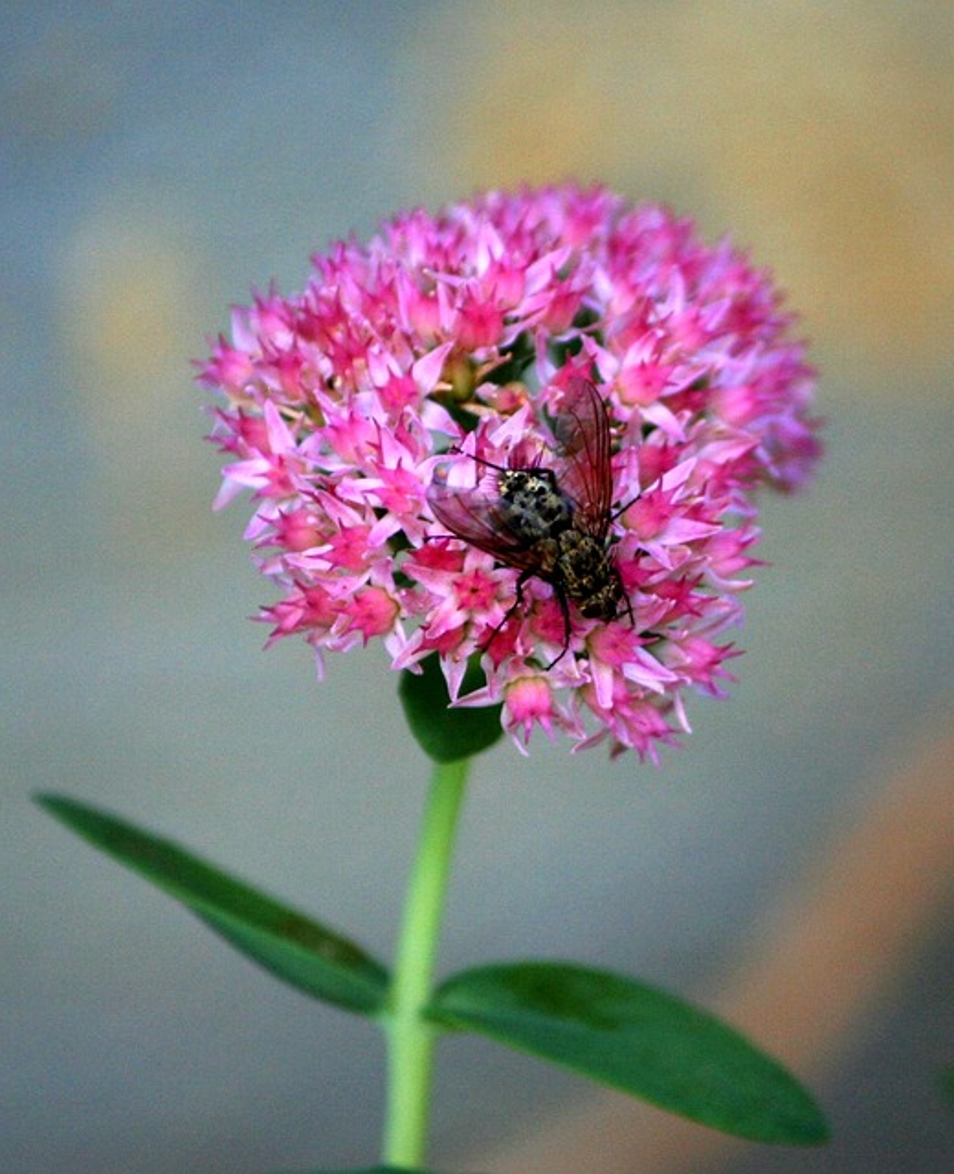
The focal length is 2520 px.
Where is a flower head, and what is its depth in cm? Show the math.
Pixel: (514, 450)
Endpoints: (206, 384), (800, 483)
Span in the image = sqrt((800 - 206)^2 + (483 - 384)^2) = 602 px
True span: about 3.6 cm
Distance from the camera = focal length * true span / span in the image = 2520 * 3.6 / 602 = 15.1 cm
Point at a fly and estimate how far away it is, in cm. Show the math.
Pixel: (549, 516)
Endpoints: (549, 666), (575, 376)
Span in the image = sqrt((575 - 549)^2 + (666 - 376)^2) = 291 px
True span: about 1.7 cm
Distance from the camera = focal length * true span / span in the image = 2520 * 1.7 / 291 = 14.7 cm
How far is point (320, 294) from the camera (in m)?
0.15
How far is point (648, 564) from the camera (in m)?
0.15
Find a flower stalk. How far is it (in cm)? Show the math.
Pixel: (419, 973)
Endpoints: (397, 1163), (444, 764)
Span in the image = sqrt((444 - 397)^2 + (1163 - 764)^2) = 402 px
True span: about 2.6 cm
Distance from the camera = focal length * true span / span in the image = 2520 * 2.6 / 402 = 16.3 cm
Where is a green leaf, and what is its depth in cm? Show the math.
Pixel: (633, 1044)
Endpoints: (454, 978), (824, 1121)
Span in the image = sqrt((824 - 454)^2 + (1121 - 978)^2) = 397 px
True span: about 2.6 cm
Distance from the camera = focal length * true span / span in the image = 2520 * 2.6 / 397 = 16.5 cm
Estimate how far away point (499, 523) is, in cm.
14.2
